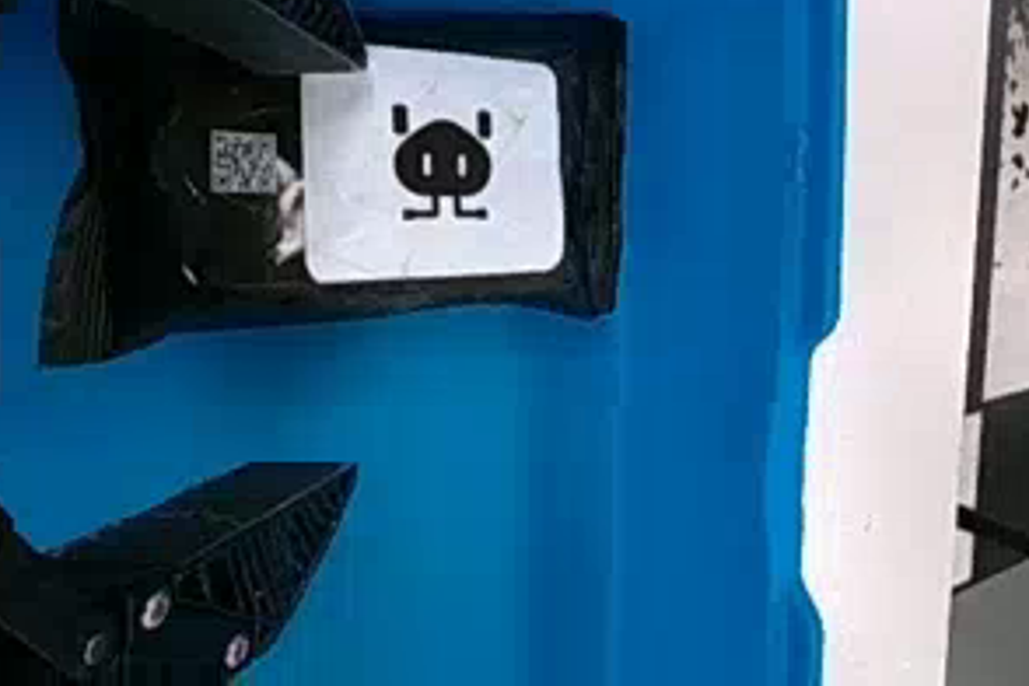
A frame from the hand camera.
Width of the white label @ [432, 127] please. Roughly is fine. Write numbers in words.
Sixty-six millimetres
Camera-to-black pouch range? Roughly is fine. Write numbers in words.
One hundred eighty-two millimetres
Need depth of the white label @ [432, 127] from the camera. Roughly is fine. Write numbers in words.
One hundred eighty-six millimetres
